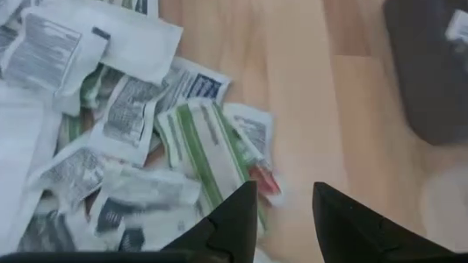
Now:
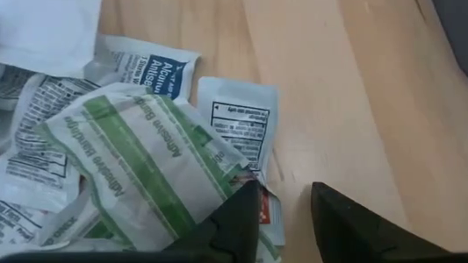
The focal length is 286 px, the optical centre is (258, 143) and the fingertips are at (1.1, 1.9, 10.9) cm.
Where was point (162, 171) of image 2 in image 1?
[206, 153]
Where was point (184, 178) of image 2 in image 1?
[219, 160]
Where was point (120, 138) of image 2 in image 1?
[188, 130]
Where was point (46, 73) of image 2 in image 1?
[135, 76]
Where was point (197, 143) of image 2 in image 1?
[231, 139]
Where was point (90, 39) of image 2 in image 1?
[169, 59]
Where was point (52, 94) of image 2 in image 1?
[132, 88]
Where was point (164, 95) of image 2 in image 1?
[217, 107]
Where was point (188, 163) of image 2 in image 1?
[222, 150]
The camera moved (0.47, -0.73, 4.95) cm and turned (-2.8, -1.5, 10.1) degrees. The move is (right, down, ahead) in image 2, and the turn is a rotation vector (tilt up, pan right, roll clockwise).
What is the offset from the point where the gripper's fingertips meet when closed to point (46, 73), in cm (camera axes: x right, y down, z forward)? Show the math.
Same point in image 1: (135, 76)
Lens distortion: small
Without the rotation = (135, 76) rotated by (2.8, 1.5, -10.1) degrees = (131, 84)
Disparity in x = 131 - 46 = 85 px
Pixels from centre = 131 - 258 = -127 px
Depth = (focal length * move right - pixels from centre * move ahead) / disparity = (286 * 0.47 - (-127) * 4.95) / 85 = (134.42 - (-628.65)) / 85 = 763.07 / 85 = 9.0 cm
Right of the camera = (x - centre x) * depth / focal length = (46 - 258) * 9.0 / 286 = -6.7 cm
Down from the camera = (y - centre y) * depth / focal length = (73 - 143) * 9.0 / 286 = -2.2 cm
From the fingertips = (right, down, depth) - fingertips = (-6.7, -2.2, 9.0) - (1.1, 1.9, 10.9) = (-7.8, -4.1, -1.9) cm
Would the fingertips close on that exact spot? no
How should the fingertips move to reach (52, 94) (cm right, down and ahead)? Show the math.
Same point in image 1: (132, 88)
Lens distortion: small
Without the rotation = (132, 88) rotated by (2.8, 1.5, -10.1) degrees = (131, 97)
Disparity in x = 131 - 52 = 79 px
Pixels from centre = 131 - 258 = -127 px
Depth = (focal length * move right - pixels from centre * move ahead) / disparity = (286 * 0.47 - (-127) * 4.95) / 79 = (134.42 - (-628.65)) / 79 = 763.07 / 79 = 9.7 cm
Right of the camera = (x - centre x) * depth / focal length = (52 - 258) * 9.7 / 286 = -7.0 cm
Down from the camera = (y - centre y) * depth / focal length = (94 - 143) * 9.7 / 286 = -1.7 cm
From the fingertips = (right, down, depth) - fingertips = (-7.0, -1.7, 9.7) - (1.1, 1.9, 10.9) = (-8.1, -3.6, -1.2) cm
Would the fingertips close on that exact spot? no
